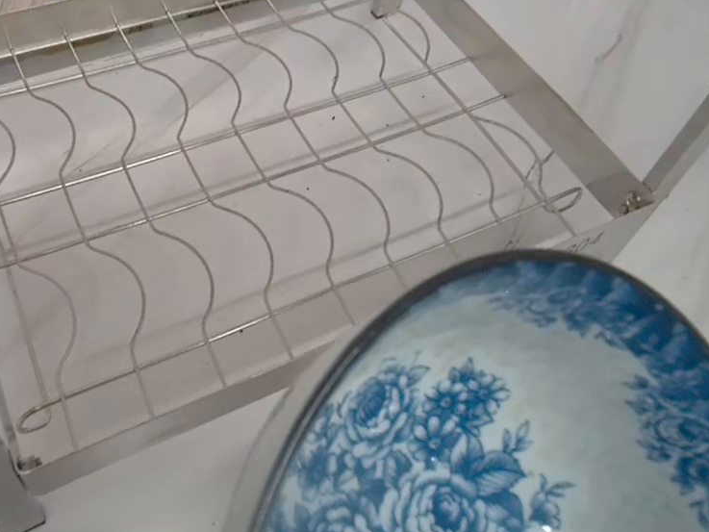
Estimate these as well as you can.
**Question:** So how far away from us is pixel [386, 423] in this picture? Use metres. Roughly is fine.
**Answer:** 0.15 m from the camera.

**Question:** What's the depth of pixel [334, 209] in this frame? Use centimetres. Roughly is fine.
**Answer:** The depth is 44 cm.

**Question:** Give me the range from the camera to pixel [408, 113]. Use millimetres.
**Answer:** About 504 mm.

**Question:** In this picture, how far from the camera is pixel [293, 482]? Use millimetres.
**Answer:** Its depth is about 137 mm.

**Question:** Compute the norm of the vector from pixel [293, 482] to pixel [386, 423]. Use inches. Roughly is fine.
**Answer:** Somewhere around 1 in.

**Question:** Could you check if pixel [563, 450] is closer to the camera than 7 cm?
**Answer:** No

